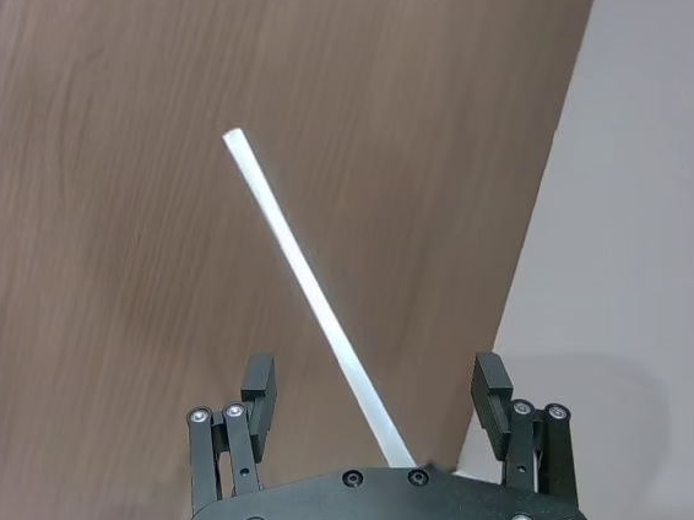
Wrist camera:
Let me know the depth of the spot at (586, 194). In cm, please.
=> around 66.0 centimetres
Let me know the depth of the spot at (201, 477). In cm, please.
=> around 14.2 centimetres
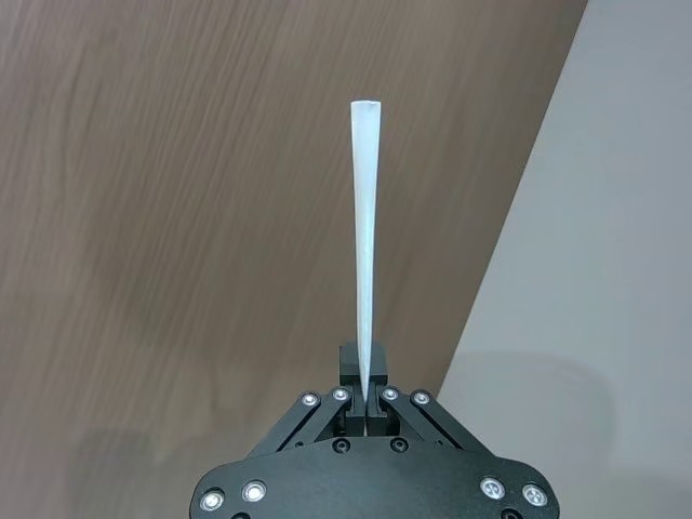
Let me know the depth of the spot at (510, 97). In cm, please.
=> around 56.8 centimetres
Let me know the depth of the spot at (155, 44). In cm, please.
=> around 22.4 centimetres
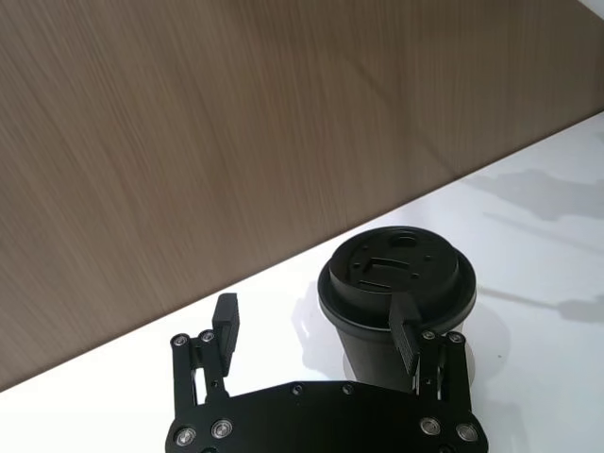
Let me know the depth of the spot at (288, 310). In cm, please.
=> around 35.4 centimetres
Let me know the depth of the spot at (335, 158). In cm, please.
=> around 40.9 centimetres
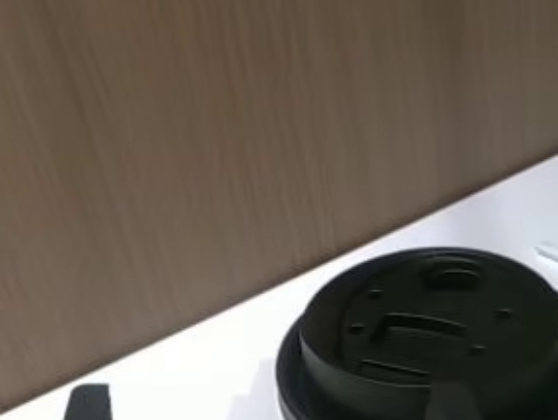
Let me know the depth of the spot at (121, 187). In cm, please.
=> around 37.6 centimetres
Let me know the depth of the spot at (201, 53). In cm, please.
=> around 37.3 centimetres
